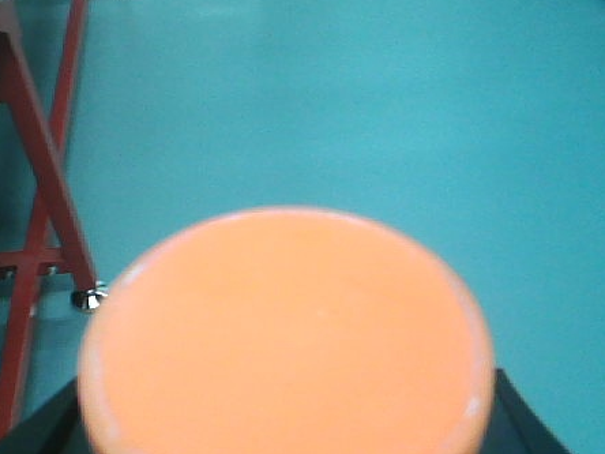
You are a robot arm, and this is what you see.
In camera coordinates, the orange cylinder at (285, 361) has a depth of 0.1 meters.
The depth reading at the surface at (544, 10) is 2.1 meters.
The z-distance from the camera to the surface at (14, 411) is 1.1 meters.
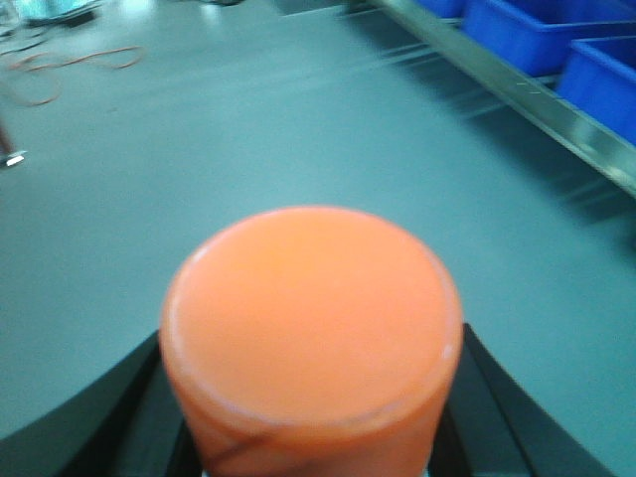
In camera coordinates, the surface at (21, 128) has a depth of 1.8 meters.
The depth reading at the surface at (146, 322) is 1.3 meters.
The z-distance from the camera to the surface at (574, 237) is 1.5 meters.
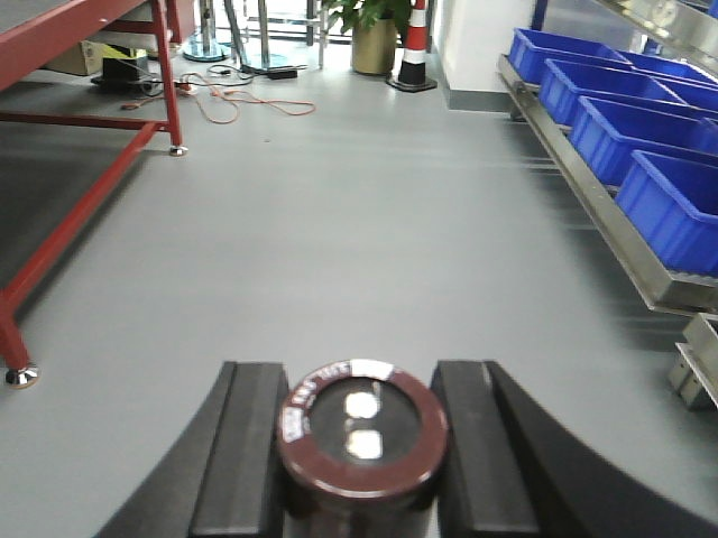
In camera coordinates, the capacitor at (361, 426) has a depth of 0.1 meters.
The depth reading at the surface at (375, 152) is 2.5 meters.
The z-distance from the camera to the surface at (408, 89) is 3.1 meters.
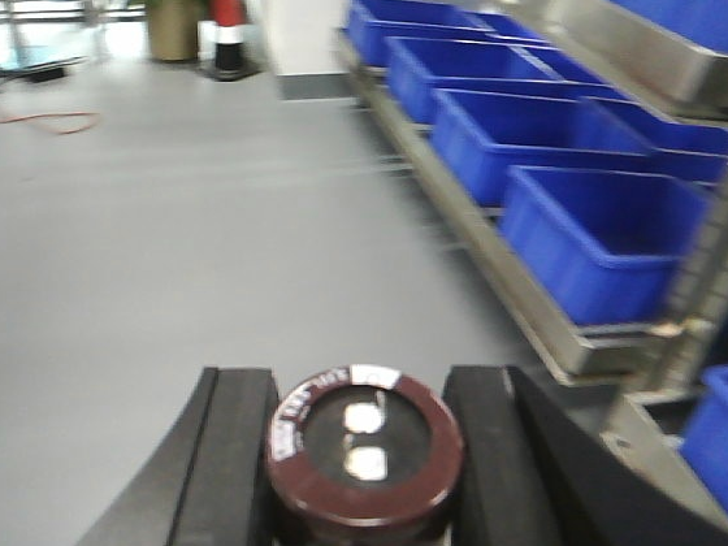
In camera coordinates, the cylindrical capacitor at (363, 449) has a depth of 0.1 meters.
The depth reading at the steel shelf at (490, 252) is 1.4 meters.
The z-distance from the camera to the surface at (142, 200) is 2.0 meters.
